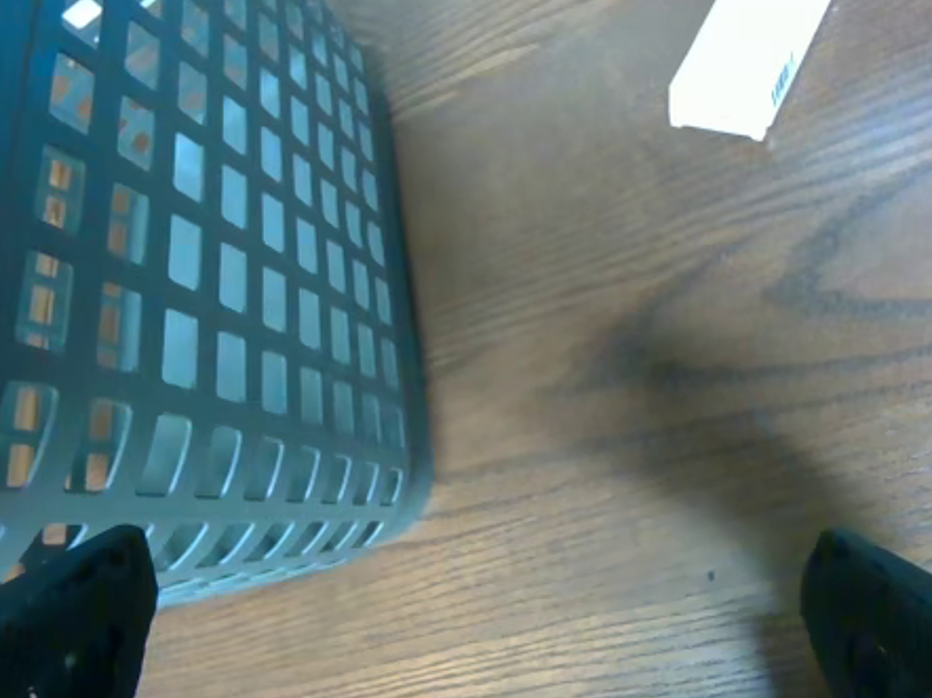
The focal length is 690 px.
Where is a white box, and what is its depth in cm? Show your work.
Pixel: (736, 70)
Edge pixels: (713, 7), (803, 52)
Apparent span = √((803 - 713)² + (52 - 7)²) = 101 px
Physical span ≈ 5.3 cm
Distance from the camera = focal length · physical span / apparent span = 690 · 5.3 / 101 = 36.2 cm
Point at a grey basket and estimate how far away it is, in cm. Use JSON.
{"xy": [119, 353], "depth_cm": 19.8}
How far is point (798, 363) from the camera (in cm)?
30.5
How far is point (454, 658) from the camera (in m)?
0.343
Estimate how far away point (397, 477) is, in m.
0.343
